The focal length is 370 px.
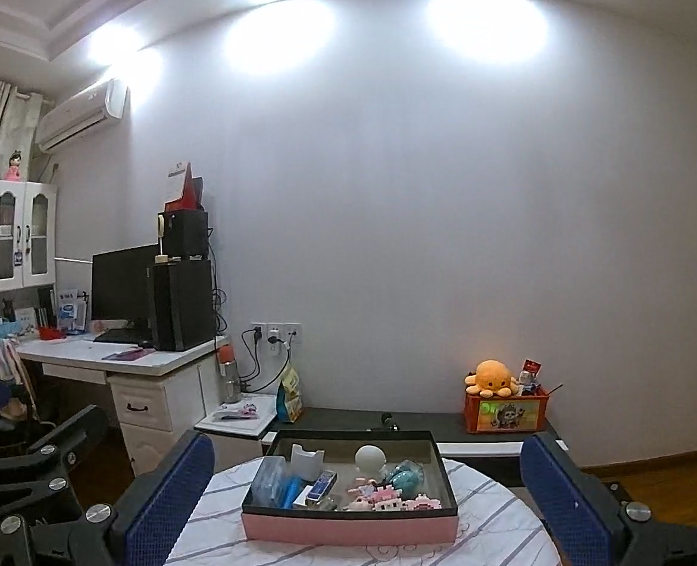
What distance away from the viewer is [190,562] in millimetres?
323

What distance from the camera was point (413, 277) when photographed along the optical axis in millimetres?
1501

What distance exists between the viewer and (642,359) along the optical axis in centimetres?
131.7

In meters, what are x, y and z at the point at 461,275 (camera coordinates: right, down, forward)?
(0.463, -0.036, 1.466)

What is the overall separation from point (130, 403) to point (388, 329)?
1.097m

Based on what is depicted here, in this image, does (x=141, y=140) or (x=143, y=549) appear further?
(x=141, y=140)

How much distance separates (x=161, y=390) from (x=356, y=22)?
1822mm

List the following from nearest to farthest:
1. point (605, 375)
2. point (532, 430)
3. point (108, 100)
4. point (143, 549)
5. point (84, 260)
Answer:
1. point (143, 549)
2. point (532, 430)
3. point (605, 375)
4. point (108, 100)
5. point (84, 260)

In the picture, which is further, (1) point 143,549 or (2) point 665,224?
(2) point 665,224

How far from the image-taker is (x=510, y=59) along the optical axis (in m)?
1.365

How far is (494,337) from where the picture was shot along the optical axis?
1455 millimetres

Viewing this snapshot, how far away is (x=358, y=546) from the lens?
0.376 meters

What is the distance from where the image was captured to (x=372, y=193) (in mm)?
1510

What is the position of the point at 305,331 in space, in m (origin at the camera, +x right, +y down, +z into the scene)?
(-0.188, 0.208, 1.591)

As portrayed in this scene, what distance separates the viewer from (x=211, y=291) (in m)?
1.576

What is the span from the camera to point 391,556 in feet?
1.158

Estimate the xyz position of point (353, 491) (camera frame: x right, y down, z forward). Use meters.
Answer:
(0.005, 0.277, 0.436)

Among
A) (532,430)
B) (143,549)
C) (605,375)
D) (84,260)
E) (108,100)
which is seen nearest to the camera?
(143,549)

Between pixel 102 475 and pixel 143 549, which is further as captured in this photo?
pixel 102 475

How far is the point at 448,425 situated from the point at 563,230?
96.4 centimetres

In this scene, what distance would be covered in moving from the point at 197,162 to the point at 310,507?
167.1 centimetres

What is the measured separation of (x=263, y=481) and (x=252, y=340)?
4.025 feet

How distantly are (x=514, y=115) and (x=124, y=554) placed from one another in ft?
5.705
